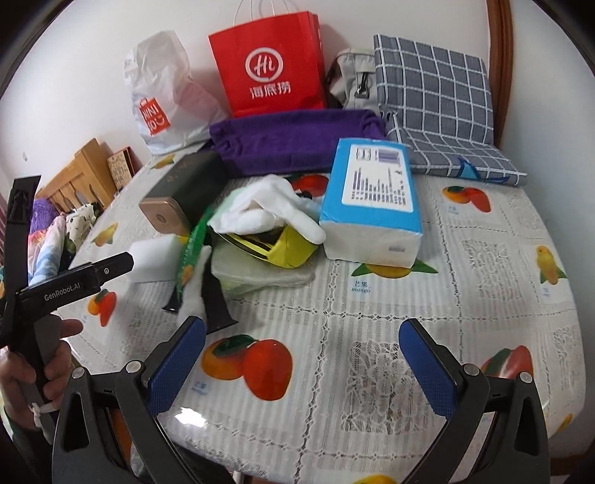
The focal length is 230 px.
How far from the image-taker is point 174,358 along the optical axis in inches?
2.93

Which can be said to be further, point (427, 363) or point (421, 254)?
point (421, 254)

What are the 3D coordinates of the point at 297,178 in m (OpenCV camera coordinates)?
(-0.007, -0.110, 0.324)

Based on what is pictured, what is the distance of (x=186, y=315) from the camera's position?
176 mm

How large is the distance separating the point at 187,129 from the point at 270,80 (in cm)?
22.7

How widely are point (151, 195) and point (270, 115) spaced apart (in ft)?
1.073

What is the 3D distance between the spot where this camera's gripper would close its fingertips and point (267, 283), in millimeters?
82

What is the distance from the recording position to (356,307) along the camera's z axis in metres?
0.194

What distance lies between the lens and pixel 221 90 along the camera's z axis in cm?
49.5

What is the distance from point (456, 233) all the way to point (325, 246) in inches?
6.38

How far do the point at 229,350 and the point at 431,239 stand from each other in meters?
0.237

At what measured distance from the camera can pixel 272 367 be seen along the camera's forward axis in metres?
0.171

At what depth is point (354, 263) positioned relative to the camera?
22.2 cm

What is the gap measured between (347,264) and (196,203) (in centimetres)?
21.0

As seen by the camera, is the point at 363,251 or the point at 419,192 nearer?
the point at 363,251

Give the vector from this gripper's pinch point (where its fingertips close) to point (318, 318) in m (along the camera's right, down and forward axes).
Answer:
(0.013, 0.020, 0.064)

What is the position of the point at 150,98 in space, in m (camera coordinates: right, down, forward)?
(-0.349, -0.355, 0.345)

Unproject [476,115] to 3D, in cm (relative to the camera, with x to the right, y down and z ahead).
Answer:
(35.9, -28.4, 30.2)

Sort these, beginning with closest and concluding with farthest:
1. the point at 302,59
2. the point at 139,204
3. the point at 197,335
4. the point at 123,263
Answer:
1. the point at 197,335
2. the point at 123,263
3. the point at 139,204
4. the point at 302,59

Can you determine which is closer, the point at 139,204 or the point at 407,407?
the point at 407,407

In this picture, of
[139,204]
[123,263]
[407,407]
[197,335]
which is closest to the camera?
[197,335]

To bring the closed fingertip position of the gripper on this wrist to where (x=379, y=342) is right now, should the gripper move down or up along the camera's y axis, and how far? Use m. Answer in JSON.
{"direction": "down", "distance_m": 0.037}

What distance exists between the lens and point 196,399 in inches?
6.13

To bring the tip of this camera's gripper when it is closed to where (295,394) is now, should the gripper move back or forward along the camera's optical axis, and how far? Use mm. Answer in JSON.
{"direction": "forward", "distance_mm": 27}

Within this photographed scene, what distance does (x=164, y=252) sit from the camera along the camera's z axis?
226 millimetres

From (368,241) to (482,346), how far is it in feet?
0.492

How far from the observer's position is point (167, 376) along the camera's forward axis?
0.219 ft
